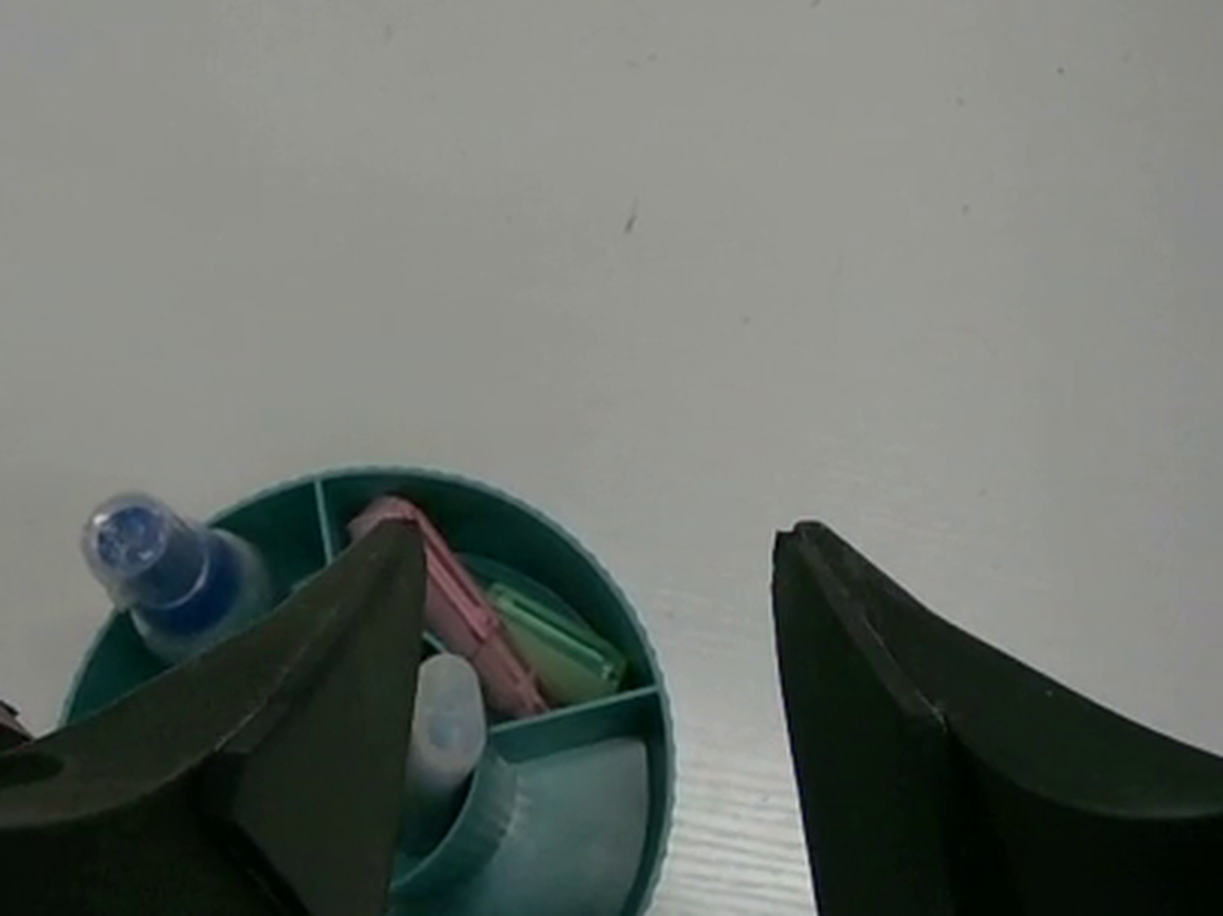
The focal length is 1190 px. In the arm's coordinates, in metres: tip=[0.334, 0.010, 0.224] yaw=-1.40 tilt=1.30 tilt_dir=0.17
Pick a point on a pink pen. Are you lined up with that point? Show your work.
Pink pen: pixel (461, 614)
Going straight down, the gripper lands at: (609, 767)
Offset right in the picture ~ -0.040 m
Offset up in the picture ~ 0.034 m
Picture right, in the arm's axes = (cos(yaw), sin(yaw)) = (cos(-1.40), sin(-1.40)) = (0.170, -0.985)
Picture up, in the arm's axes = (-sin(yaw), cos(yaw)) = (0.985, 0.170)
Move = offset right * picture right + offset up * picture up = -0.040 * (0.170, -0.985) + 0.034 * (0.985, 0.170) = (0.027, 0.045) m
Target = tip + move = (0.334, 0.010) + (0.027, 0.045) = (0.361, 0.055) m
Distance to move = sqrt(0.027**2 + 0.045**2) = 0.052 m
Lined up (within 0.02 m)? 0.052 >= 0.02, so no
